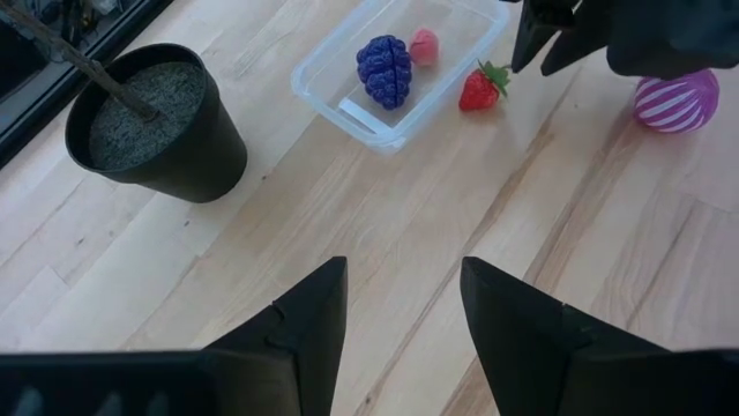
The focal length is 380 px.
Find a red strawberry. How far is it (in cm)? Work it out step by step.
Pixel: (486, 81)
Endpoints: (479, 109), (492, 66)
Size in pixels = √((492 - 479)² + (109 - 66)²) = 45 px
True size ≈ 3.7 cm
Distance from the camera = focal length × true size / size in pixels = 380 × 3.7 / 45 = 31.2 cm
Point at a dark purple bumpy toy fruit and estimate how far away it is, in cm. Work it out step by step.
Pixel: (383, 57)
Endpoints: (375, 38), (398, 107)
Size in pixels = √((398 - 375)² + (107 - 38)²) = 73 px
True size ≈ 6.2 cm
Distance from the camera = focal length × true size / size in pixels = 380 × 6.2 / 73 = 32.3 cm
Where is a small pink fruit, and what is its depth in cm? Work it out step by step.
Pixel: (424, 44)
Endpoints: (423, 29), (423, 65)
Size in pixels = 65 - 29 = 36 px
True size ≈ 3.2 cm
Distance from the camera = focal length × true size / size in pixels = 380 × 3.2 / 36 = 33.8 cm
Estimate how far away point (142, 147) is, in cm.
28.1
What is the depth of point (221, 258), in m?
0.326
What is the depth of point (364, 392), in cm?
26.4
